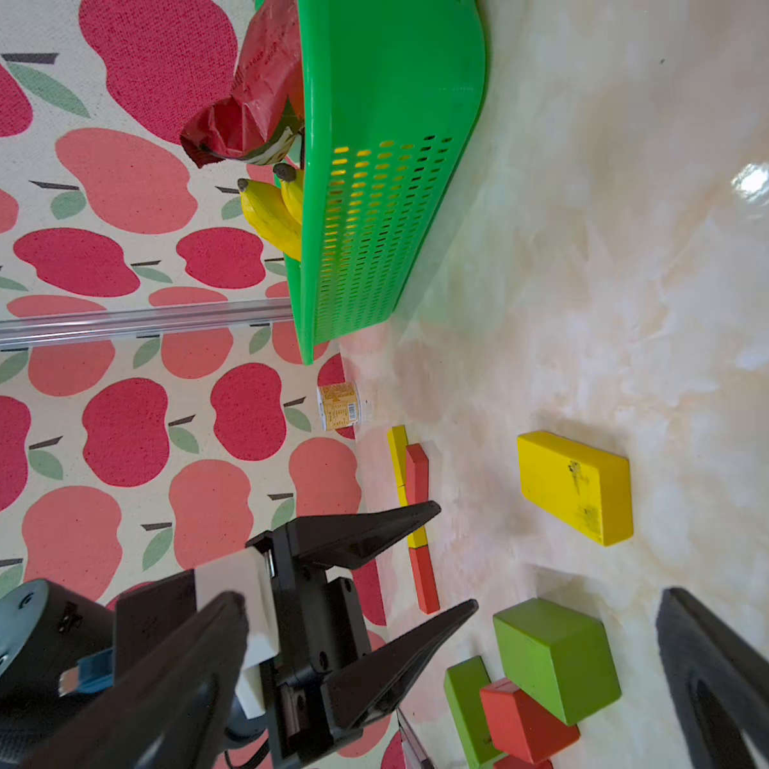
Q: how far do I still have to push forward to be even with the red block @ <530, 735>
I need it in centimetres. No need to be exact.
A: Approx. 6 centimetres.
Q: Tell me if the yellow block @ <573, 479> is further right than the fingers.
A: yes
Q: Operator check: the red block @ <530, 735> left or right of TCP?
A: That's right.
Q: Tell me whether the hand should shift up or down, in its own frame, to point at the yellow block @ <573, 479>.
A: Go down.
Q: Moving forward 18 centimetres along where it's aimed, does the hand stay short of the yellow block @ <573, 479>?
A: no
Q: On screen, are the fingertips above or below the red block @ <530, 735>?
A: In the image, the fingertips are above the red block @ <530, 735>.
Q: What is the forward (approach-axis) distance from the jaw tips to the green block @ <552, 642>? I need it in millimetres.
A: 57 millimetres forward.
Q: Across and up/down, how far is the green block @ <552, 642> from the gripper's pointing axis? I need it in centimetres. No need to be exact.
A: Move 5 centimetres right and 9 centimetres down.
